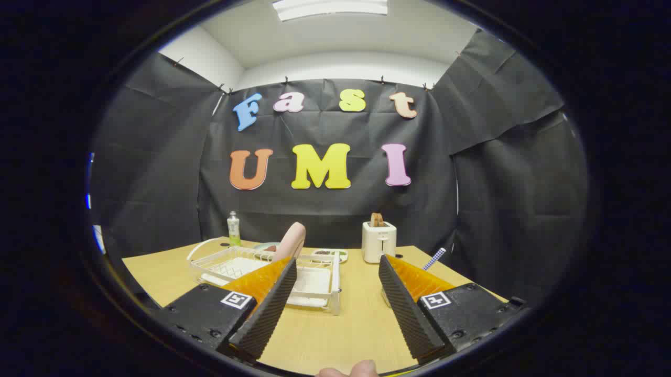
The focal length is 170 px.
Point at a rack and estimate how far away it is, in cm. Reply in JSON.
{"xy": [320, 288], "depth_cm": 37.6}
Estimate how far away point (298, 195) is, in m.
0.937
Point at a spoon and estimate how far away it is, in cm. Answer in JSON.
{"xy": [434, 258], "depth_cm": 30.0}
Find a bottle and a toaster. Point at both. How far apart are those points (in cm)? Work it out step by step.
Bottle: at (233, 229), depth ≈ 63.8 cm
Toaster: at (378, 241), depth ≈ 59.9 cm
Difference across the image ≈ 62.8 cm
Depth difference = 63.8 - 59.9 = 3.9 cm
Total distance = √(difference across the image² + depth difference²) = √(62.8² + 3.9²) = 62.9 cm
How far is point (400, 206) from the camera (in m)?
0.953
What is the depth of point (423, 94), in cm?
99.4
